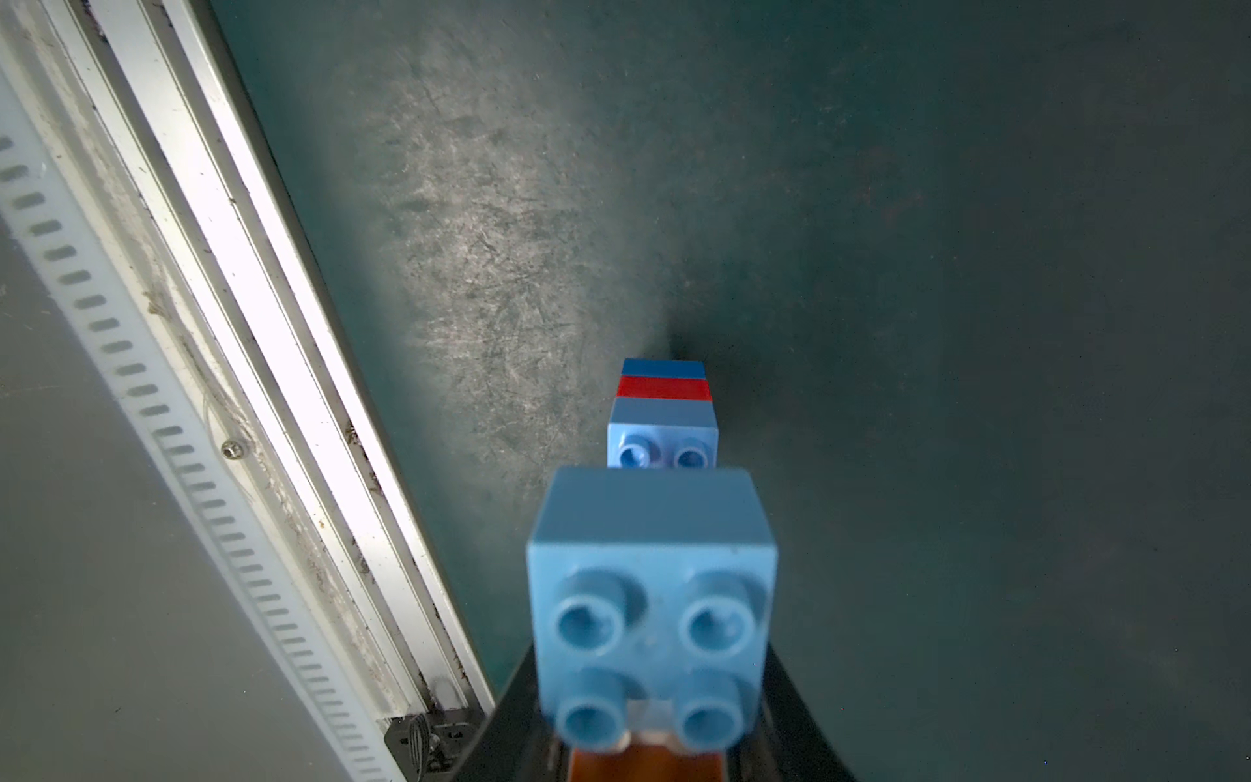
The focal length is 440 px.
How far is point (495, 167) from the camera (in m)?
0.195
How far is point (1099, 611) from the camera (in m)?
0.256
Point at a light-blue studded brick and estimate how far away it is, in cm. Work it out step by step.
Location: (653, 549)
Opposite edges: (531, 608), (771, 611)
Size in the image = sqrt((771 - 531)^2 + (611 - 608)^2) = 240 px
True size: about 3.3 cm
Depth = focal length * true size / size in the image = 440 * 3.3 / 240 = 6.0 cm
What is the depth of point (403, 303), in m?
0.216
